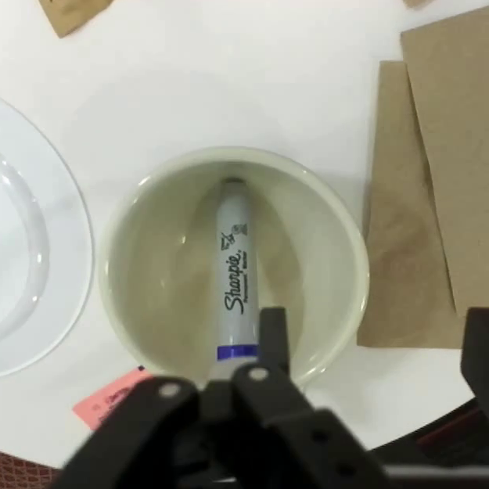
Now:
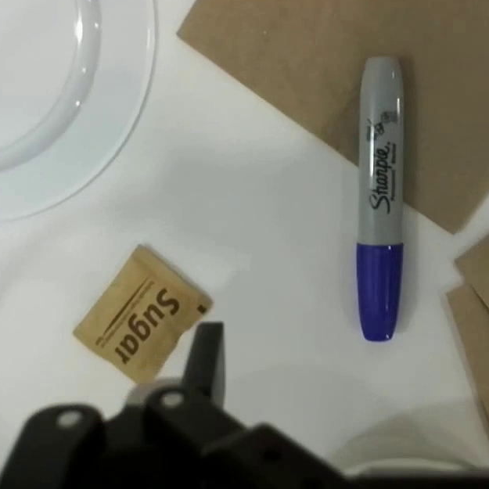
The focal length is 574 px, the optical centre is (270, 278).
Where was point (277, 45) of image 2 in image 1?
out of view
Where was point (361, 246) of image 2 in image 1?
out of view
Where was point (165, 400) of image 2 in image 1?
on the gripper
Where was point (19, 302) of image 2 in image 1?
out of view
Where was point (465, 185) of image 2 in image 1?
out of view
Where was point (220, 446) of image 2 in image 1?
on the gripper
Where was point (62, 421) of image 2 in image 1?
on the gripper
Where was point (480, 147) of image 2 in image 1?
out of view
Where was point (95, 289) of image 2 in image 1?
out of view
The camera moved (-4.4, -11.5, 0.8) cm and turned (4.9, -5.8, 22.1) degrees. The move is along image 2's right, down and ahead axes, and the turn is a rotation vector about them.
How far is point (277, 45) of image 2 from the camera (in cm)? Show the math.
In image 1: out of view, so can't triangulate
Estimated depth ≈ 26.6 cm
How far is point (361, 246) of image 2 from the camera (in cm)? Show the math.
In image 1: out of view, so can't triangulate
Estimated depth ≈ 28.2 cm
